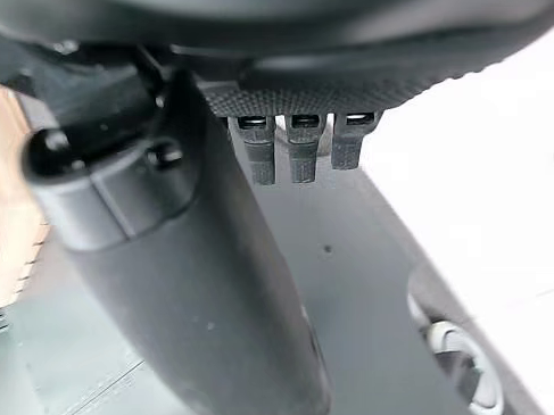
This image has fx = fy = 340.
Input: Could you estimate how far point [329, 23] is from the camera?
Output: Approx. 4.9 cm
Input: What distance is point [233, 209] from the camera at?
Output: Approx. 6.8 cm
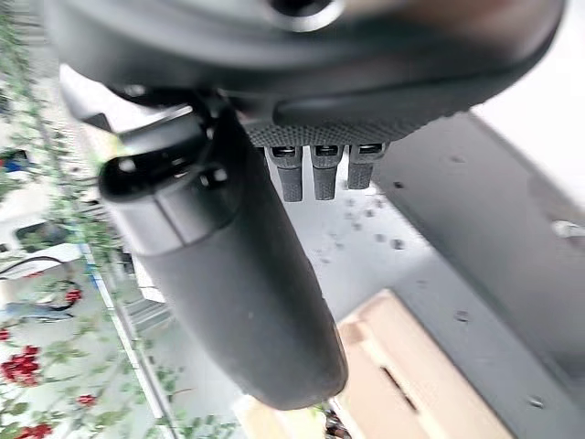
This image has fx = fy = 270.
Input: Could you estimate how far point [246, 133] is from the camera?
Output: Approx. 6.5 cm
Input: What distance is point [232, 219] from the camera at?
Output: Approx. 6.2 cm
